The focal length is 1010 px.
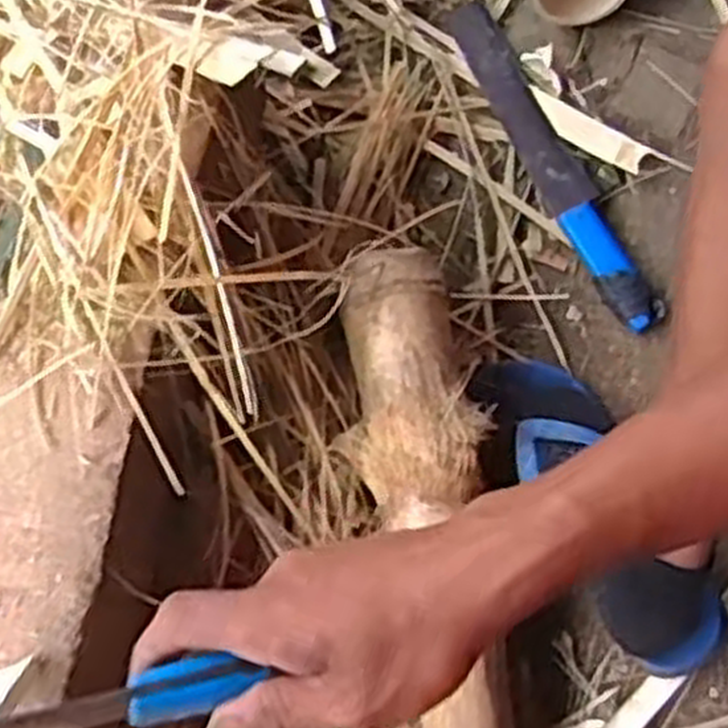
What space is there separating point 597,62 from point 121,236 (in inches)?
20.67

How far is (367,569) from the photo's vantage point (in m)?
0.410

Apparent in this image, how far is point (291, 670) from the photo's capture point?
0.406 metres

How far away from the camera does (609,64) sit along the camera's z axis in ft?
3.189

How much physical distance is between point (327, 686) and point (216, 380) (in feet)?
1.155

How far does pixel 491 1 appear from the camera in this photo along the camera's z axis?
1005 mm

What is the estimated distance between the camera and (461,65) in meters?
0.966

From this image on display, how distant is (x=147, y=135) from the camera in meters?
0.701

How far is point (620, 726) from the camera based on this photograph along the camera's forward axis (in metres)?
0.757

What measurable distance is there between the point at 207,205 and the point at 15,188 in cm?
12.4

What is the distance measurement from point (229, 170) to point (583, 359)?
33.5cm

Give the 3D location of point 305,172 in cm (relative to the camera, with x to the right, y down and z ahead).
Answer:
(-5.1, -16.9, 89.1)

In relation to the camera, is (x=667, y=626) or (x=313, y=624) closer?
(x=313, y=624)

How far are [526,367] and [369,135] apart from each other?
0.846ft

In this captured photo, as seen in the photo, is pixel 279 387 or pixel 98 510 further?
pixel 279 387

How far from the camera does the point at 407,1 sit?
1.018 metres

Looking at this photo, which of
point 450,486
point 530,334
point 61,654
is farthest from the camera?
point 530,334

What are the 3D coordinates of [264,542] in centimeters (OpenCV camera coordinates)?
(-7.0, 12.7, 77.2)

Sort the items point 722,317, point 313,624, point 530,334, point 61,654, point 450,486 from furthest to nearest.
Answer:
point 530,334 → point 450,486 → point 61,654 → point 722,317 → point 313,624

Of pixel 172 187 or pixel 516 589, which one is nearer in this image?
pixel 516 589

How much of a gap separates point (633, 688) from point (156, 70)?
56.3 centimetres

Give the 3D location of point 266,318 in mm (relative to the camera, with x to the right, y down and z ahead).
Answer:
(-69, -34, 750)

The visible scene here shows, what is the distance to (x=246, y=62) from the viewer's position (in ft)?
2.242
